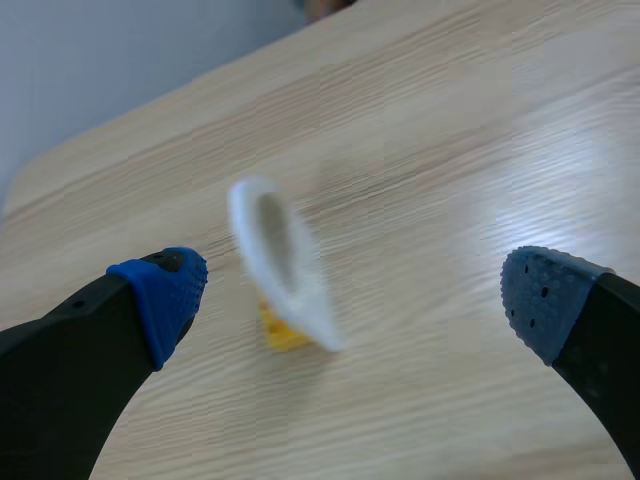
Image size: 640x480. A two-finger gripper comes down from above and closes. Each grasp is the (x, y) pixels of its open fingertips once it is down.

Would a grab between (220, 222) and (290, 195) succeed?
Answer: Yes

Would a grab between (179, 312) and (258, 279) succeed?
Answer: No

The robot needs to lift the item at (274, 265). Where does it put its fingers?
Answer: [[234, 261], [299, 232]]

